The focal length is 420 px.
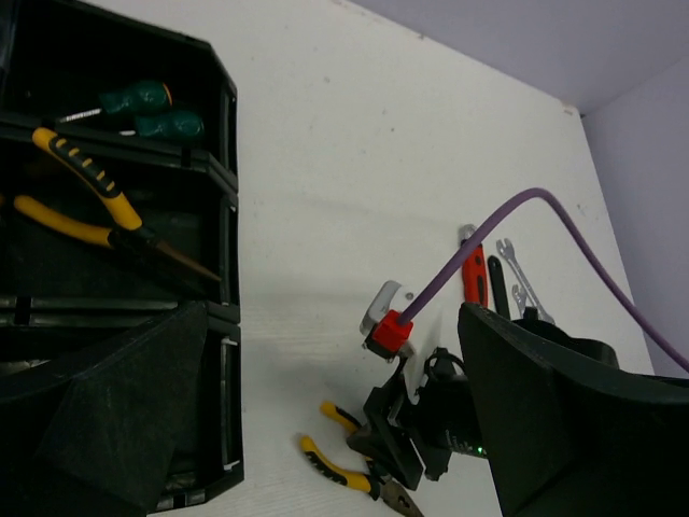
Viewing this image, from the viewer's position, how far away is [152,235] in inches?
12.37

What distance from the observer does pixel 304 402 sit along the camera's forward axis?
39.1 centimetres

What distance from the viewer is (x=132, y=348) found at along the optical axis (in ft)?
0.328

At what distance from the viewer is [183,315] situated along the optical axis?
0.427ft

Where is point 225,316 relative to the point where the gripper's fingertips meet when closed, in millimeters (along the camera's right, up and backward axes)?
(-87, -23, -170)

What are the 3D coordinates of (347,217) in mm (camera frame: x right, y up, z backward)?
(0, 53, -482)

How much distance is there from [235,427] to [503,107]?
2.224 feet

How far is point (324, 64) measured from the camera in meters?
0.536

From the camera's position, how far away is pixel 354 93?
54.8cm

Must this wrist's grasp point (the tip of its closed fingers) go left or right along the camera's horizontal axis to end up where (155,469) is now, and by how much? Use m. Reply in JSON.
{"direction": "left", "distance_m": 0.046}

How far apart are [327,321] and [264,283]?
0.248 ft

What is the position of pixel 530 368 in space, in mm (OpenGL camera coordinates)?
(40, -23, -91)

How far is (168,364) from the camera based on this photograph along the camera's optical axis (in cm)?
11.9

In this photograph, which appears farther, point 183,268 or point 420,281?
point 420,281

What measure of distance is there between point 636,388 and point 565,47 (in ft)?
2.759

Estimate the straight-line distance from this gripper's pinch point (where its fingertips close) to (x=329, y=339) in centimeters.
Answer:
28.2

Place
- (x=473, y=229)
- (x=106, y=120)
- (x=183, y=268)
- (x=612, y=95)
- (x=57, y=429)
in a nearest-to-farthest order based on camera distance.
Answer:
(x=57, y=429) < (x=183, y=268) < (x=106, y=120) < (x=473, y=229) < (x=612, y=95)

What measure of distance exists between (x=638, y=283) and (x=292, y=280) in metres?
0.725

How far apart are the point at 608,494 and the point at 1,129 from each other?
344 mm

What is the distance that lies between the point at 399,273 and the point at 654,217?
60.9 cm

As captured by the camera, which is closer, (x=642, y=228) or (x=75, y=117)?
(x=75, y=117)

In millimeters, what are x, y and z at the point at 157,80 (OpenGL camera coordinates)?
(-175, 170, -385)

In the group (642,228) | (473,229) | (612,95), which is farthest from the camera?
(612,95)

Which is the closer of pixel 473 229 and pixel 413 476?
pixel 413 476

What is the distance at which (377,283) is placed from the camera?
1.560 feet

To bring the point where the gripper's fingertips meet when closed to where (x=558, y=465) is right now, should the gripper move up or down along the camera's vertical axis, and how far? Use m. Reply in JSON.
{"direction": "down", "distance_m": 0.022}

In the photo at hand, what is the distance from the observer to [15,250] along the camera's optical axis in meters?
0.308
